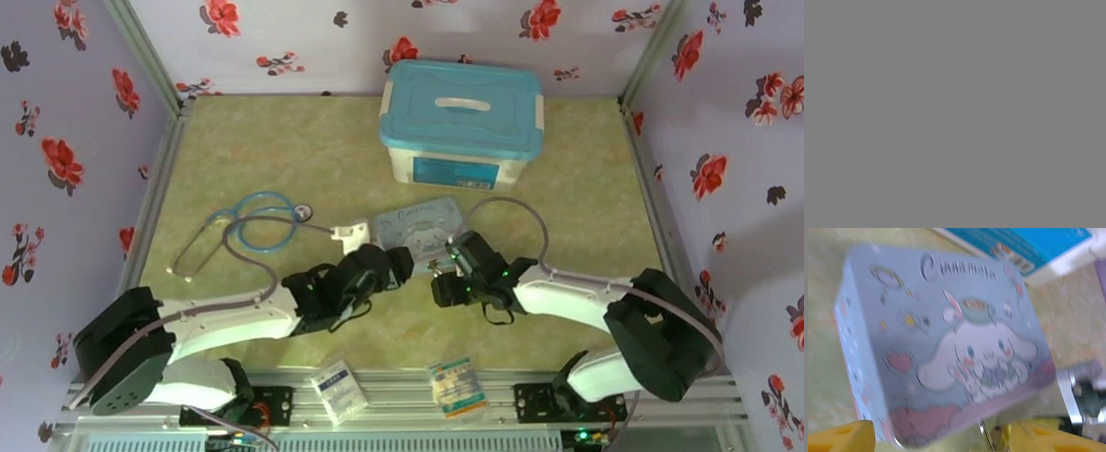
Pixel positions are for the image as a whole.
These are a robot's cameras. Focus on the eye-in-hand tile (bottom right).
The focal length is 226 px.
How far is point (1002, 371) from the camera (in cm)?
17.8
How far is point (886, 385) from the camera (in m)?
0.12
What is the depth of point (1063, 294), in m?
0.45
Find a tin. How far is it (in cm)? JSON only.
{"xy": [939, 342], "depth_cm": 15.3}
